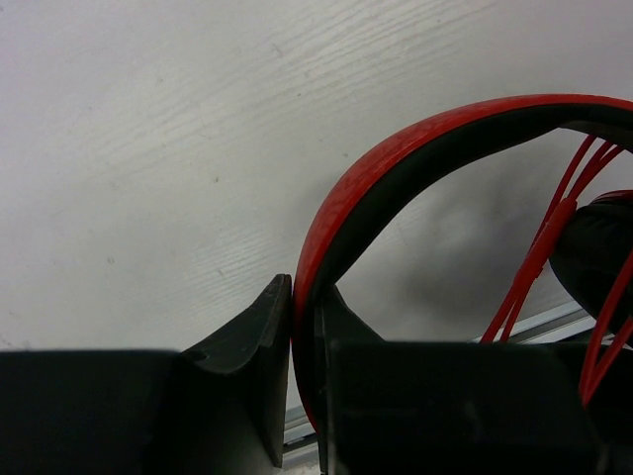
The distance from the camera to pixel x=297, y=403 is 273 mm.
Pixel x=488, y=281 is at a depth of 242 mm.
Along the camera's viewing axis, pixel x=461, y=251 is 237 mm out.
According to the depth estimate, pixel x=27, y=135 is 219 mm from the camera.
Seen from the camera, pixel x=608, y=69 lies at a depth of 206 mm.
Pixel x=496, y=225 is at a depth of 231 mm.
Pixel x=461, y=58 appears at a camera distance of 205 mm.
